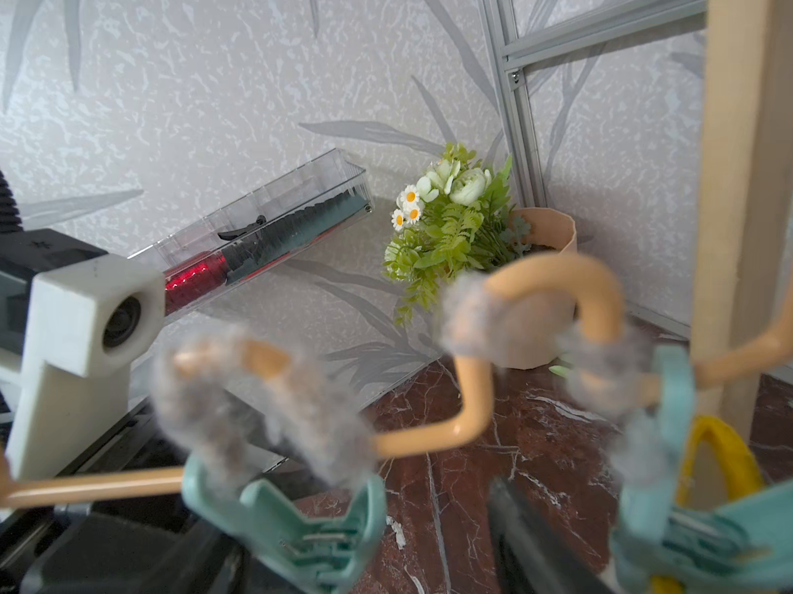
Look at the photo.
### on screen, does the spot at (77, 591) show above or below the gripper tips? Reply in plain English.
The spot at (77, 591) appears below the gripper tips in the picture.

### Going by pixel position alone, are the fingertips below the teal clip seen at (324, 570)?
No.

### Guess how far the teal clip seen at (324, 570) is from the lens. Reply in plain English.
It's about 7.8 cm away.

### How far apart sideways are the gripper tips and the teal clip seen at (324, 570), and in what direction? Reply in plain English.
Best guess: 1.0 cm left.

